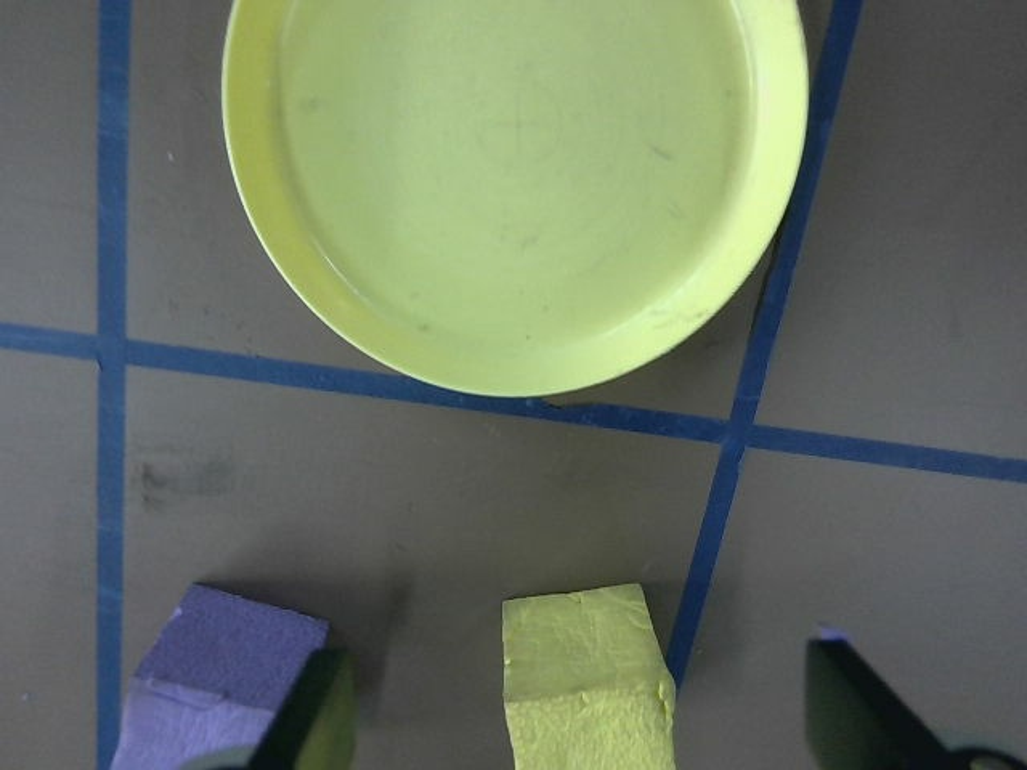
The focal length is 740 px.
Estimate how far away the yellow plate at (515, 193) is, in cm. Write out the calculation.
True span ≈ 17.9 cm
Edge pixels: (243, 197), (787, 197)
Apparent span = 787 - 243 = 544 px
Depth = focal length × true span / apparent span = 740 × 17.9 / 544 = 24.3 cm
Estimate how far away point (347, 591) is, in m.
0.305
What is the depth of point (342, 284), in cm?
26.0
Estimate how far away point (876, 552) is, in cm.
31.0
